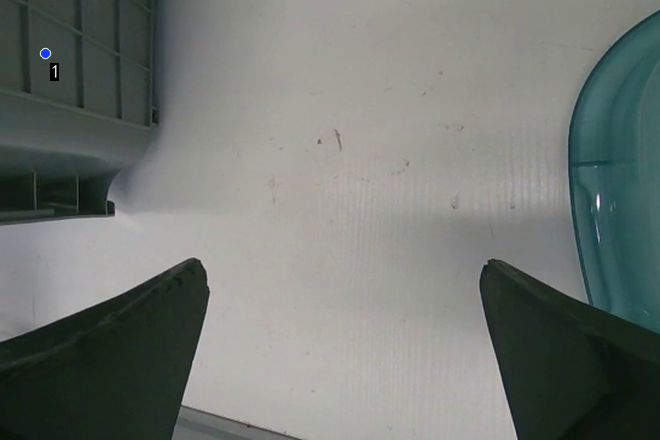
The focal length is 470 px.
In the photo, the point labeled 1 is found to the left of the gripper.
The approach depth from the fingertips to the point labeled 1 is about 19.8 cm.
